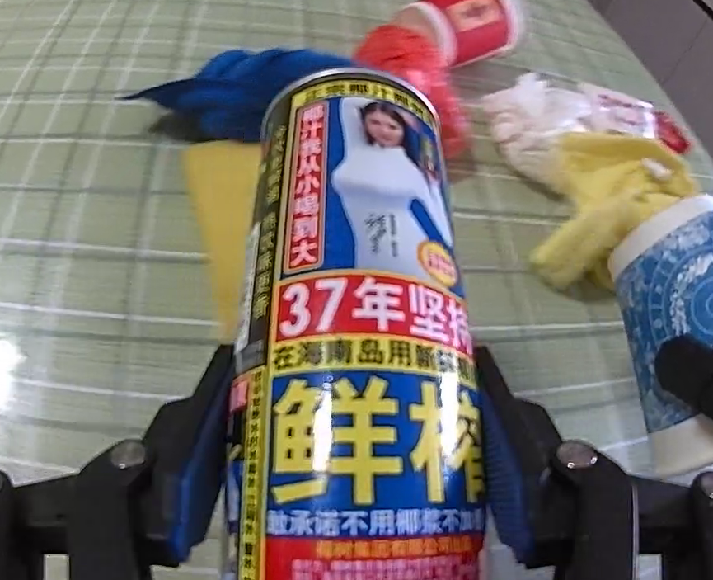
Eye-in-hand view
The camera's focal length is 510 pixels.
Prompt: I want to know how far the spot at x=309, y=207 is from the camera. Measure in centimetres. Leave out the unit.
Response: 10.1

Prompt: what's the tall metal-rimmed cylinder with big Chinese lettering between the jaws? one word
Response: can

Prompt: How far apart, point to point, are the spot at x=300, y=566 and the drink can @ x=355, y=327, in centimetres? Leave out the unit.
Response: 4.1

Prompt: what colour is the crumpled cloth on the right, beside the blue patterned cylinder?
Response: pale yellow

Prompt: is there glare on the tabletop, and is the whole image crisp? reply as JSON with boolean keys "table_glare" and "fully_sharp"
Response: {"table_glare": true, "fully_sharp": false}

